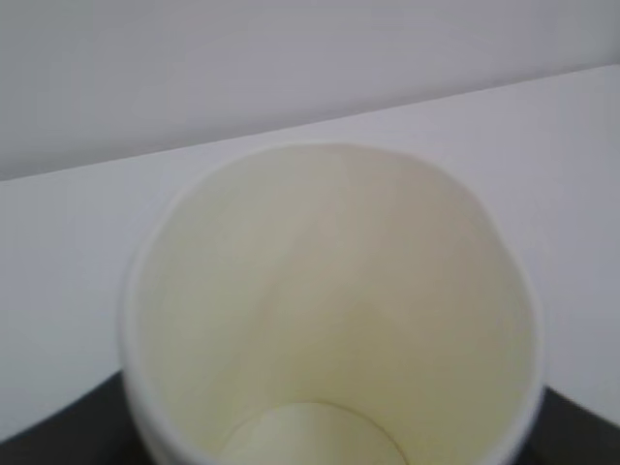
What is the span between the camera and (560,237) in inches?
11.70

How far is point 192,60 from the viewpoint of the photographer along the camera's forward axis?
0.375 metres

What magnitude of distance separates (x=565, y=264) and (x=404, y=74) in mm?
288

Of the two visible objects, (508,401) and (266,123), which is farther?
(266,123)

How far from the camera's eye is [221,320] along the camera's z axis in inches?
4.54

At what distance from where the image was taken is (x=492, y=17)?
51.5cm

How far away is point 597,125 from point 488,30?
0.501ft

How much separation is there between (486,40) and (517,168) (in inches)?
8.67

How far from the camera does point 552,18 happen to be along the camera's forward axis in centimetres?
56.7

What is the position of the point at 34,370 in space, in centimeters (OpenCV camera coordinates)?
(-11.3, 6.3, 19.7)

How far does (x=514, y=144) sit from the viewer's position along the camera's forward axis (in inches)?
16.41

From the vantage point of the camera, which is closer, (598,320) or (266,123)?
(598,320)

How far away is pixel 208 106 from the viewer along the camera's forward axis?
40.5 cm

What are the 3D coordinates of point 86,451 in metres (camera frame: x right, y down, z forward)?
(-0.029, 0.031, 0.063)

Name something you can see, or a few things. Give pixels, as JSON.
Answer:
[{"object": "cup", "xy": [330, 309]}]

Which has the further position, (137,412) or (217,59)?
(217,59)

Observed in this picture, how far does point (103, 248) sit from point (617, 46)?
2.391 ft

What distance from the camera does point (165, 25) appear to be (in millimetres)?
349
